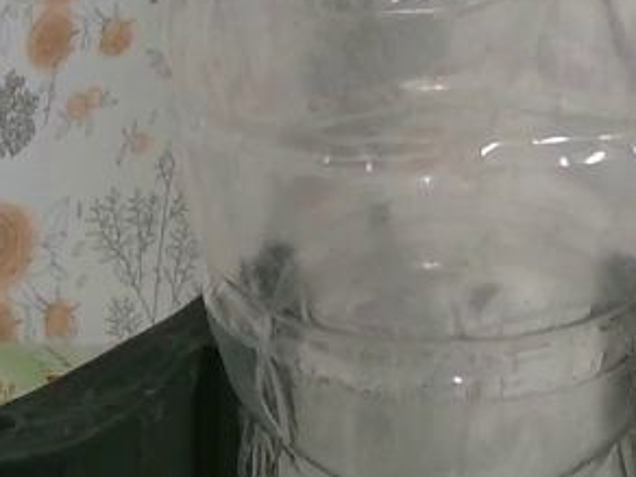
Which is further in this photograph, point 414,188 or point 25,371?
point 25,371

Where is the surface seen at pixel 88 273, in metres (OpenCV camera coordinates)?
(-0.106, 0.015, 0.421)

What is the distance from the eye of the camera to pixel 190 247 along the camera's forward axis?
401mm

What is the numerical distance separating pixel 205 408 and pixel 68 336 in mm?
339

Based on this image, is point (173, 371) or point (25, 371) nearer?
point (173, 371)

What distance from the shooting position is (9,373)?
280mm

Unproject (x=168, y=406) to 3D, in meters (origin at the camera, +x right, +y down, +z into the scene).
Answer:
(-0.014, 0.016, 0.089)

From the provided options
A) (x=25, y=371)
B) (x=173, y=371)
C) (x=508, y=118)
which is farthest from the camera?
(x=25, y=371)

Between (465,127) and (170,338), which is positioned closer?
(465,127)

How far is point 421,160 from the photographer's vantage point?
0.243ft

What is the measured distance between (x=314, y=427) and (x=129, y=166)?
351mm

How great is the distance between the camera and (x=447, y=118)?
73 millimetres

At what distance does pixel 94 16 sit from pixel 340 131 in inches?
15.59

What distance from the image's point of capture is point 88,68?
0.439 metres

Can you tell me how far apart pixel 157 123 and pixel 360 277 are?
354mm

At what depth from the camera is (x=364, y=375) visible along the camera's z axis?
7.9 centimetres

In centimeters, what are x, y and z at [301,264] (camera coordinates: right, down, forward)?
(-0.1, 0.2, 8.1)

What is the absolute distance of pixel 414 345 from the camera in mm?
77

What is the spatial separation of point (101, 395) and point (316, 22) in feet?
0.142

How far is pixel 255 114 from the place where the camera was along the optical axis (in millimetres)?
82

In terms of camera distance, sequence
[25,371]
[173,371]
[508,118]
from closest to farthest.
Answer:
1. [508,118]
2. [173,371]
3. [25,371]

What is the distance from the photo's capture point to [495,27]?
72 mm

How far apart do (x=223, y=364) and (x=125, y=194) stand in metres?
0.326
